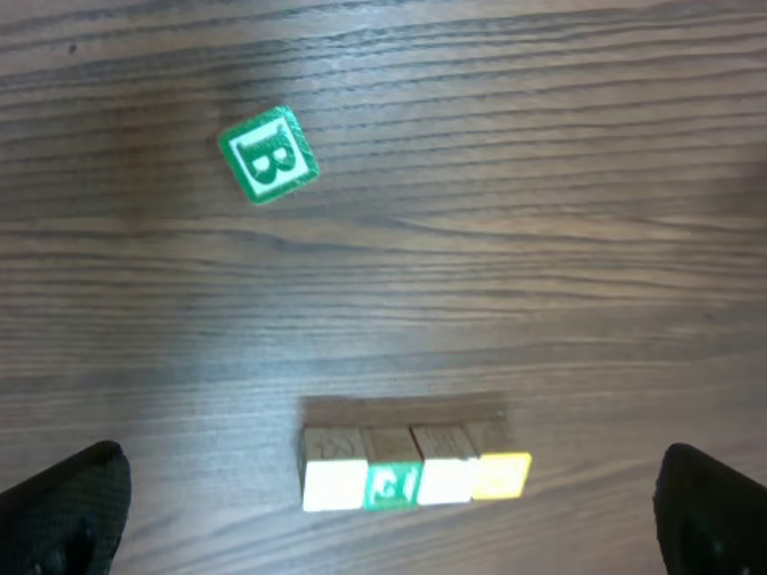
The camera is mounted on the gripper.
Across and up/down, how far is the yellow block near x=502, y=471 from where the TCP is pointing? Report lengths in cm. 6.4 to the right; 14.0 down
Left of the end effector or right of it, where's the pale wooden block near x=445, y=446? right
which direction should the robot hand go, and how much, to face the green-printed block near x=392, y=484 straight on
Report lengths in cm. 0.4 to the right; 13.5 down
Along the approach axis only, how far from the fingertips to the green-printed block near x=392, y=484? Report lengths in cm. 12.4
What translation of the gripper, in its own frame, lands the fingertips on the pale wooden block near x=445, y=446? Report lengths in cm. 3.2 to the right; 12.7 down; 14.2 forward
